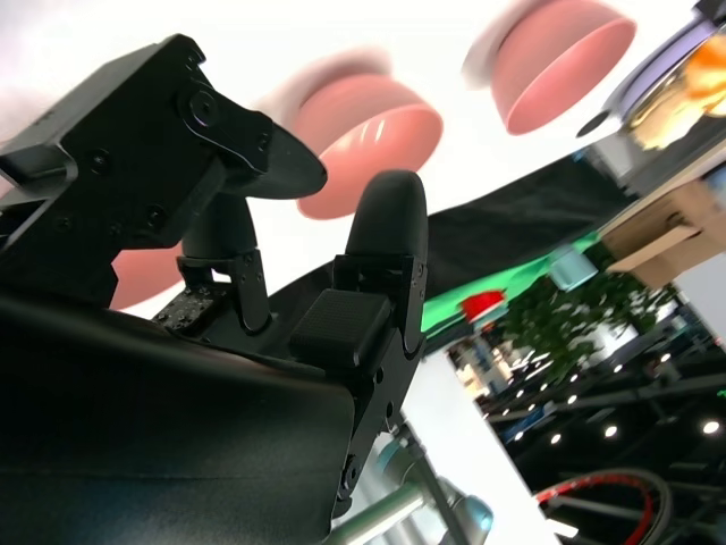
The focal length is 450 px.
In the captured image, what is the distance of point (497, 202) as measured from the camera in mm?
927

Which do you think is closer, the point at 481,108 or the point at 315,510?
the point at 315,510

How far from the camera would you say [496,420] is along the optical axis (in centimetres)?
561.3

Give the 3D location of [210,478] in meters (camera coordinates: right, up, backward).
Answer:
(-0.023, -0.030, -0.066)

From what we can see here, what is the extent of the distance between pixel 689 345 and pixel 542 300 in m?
2.163

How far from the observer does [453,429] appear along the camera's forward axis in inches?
75.29

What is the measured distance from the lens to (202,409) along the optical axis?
64mm

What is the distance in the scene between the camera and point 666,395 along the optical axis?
4.581m

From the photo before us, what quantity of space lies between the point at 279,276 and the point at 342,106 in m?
0.303

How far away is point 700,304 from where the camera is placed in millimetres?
2159

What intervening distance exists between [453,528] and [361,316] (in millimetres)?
1099

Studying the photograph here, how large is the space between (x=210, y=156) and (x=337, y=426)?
0.190ft

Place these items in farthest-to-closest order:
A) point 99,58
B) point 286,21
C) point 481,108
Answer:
point 481,108 > point 286,21 > point 99,58

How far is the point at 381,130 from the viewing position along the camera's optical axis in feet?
1.199

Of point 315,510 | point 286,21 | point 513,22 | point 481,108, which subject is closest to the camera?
point 315,510

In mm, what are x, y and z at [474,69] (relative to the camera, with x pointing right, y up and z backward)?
(92, 175, -378)

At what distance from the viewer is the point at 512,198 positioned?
93.7 centimetres

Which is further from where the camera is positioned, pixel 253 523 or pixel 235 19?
pixel 235 19

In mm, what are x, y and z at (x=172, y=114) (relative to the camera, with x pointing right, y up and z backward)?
(-34, 28, -77)

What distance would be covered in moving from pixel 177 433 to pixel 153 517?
0.011 meters

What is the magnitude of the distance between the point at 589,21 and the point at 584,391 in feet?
18.785

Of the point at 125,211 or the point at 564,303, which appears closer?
the point at 125,211

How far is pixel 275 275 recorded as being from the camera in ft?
1.773
